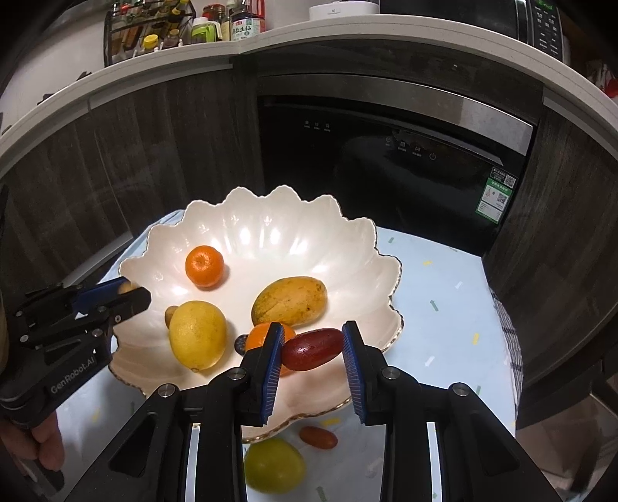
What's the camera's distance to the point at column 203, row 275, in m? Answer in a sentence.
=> Seen from the camera, the point at column 203, row 275 lies at a depth of 0.240 metres.
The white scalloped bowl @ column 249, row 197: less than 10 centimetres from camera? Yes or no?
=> no
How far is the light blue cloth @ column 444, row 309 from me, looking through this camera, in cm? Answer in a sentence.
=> Measured from the camera, the light blue cloth @ column 444, row 309 is 24.1 centimetres away.
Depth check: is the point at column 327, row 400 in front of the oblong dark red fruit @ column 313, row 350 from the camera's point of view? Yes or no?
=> no
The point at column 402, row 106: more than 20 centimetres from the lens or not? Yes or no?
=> yes
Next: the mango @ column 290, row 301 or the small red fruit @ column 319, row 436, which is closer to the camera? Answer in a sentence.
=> Comparing the mango @ column 290, row 301 with the small red fruit @ column 319, row 436, the nearer to the camera is the small red fruit.
